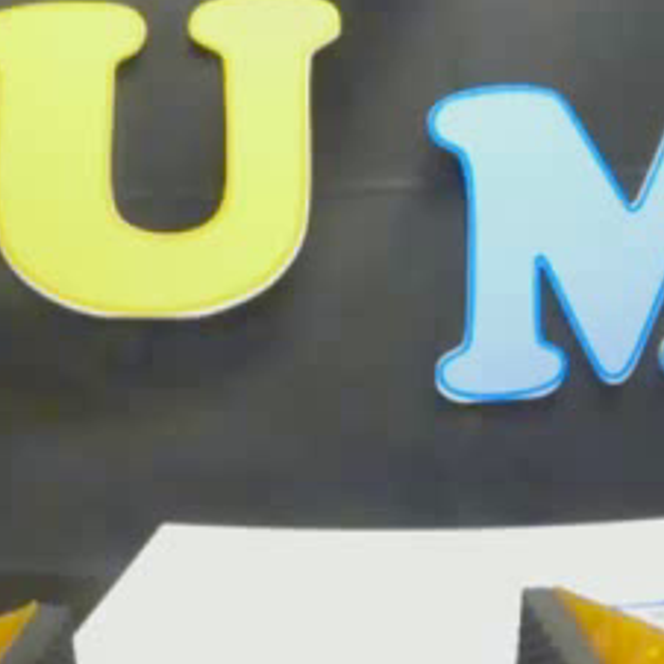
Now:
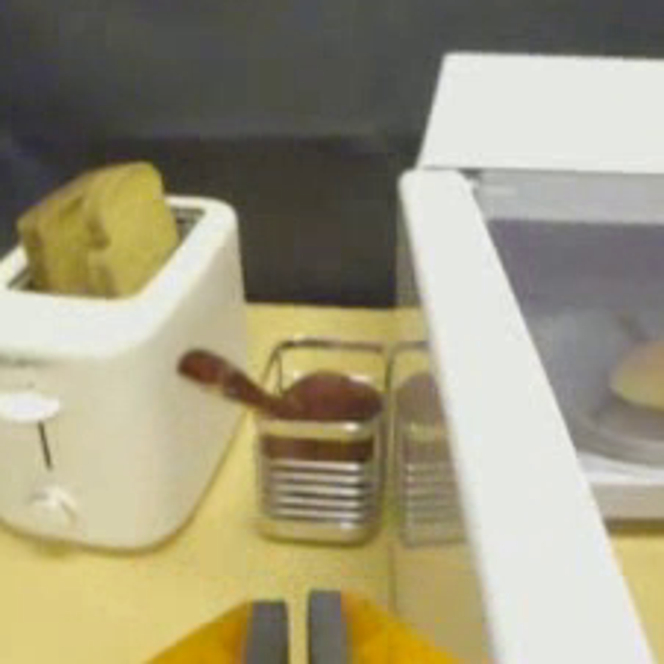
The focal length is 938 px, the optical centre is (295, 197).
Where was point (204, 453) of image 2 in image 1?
out of view
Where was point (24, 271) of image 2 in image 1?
out of view
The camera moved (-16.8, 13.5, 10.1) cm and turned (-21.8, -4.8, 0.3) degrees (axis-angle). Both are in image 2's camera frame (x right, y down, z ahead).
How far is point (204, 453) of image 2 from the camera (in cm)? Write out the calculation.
Match in image 1: out of view, so can't triangulate
Depth ≈ 57.6 cm
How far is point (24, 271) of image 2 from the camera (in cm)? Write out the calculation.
Match in image 1: out of view, so can't triangulate
Depth ≈ 56.7 cm
